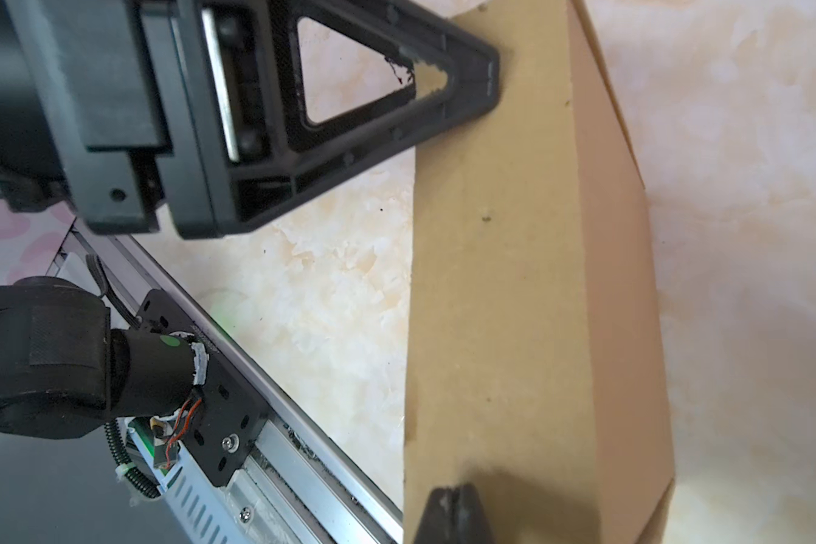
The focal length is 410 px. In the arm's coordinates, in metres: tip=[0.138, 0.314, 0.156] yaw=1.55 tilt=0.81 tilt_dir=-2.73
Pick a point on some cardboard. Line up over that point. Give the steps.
Cardboard: at (535, 411)
Going straight down, the gripper lands at: (560, 438)
Gap right in the picture ≈ 0.020 m (measured parallel to the ground, though from here the point appears left of the landing spot)
Gap up in the picture ≈ 0.020 m
Picture right, in the arm's axes = (cos(yaw), sin(yaw)) = (cos(1.55), sin(1.55)) = (0.021, 1.000)
Picture up, in the arm's axes = (-sin(yaw), cos(yaw)) = (-1.000, 0.021)
Move = gap right × picture right + gap up × picture up = 0.020 × (0.021, 1.000) + 0.020 × (-1.000, 0.021) = (-0.020, 0.020) m
Target = tip + move = (0.138, 0.314) + (-0.020, 0.020) = (0.118, 0.334) m
Distance to move = √((-0.020)² + 0.020²) = 0.028 m
Lined up before moving (within 0.02 m)? 0.028 ≥ 0.02, so no
